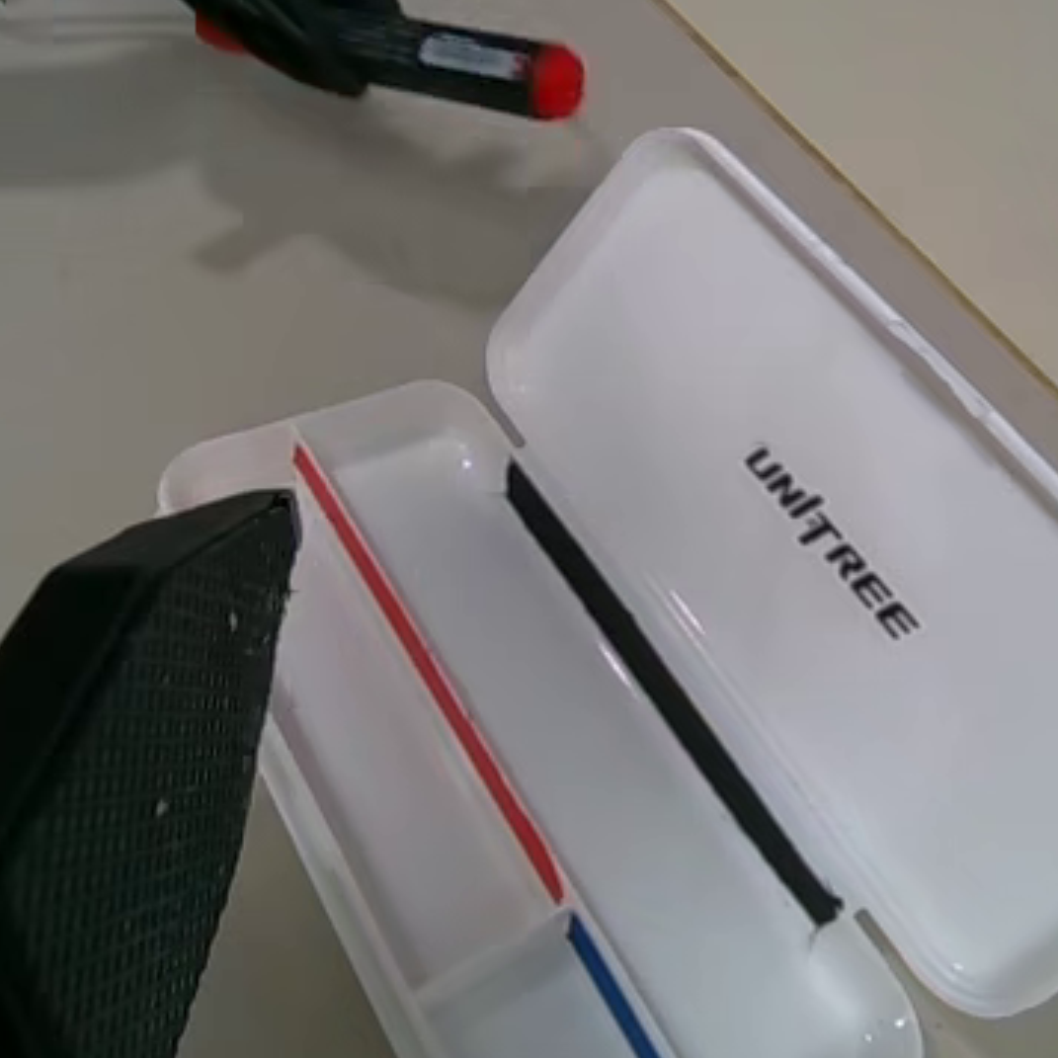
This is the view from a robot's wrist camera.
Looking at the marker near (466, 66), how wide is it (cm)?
2.0 centimetres

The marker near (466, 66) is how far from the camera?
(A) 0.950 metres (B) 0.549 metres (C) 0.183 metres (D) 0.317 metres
D

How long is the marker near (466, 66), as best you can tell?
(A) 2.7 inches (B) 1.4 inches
A

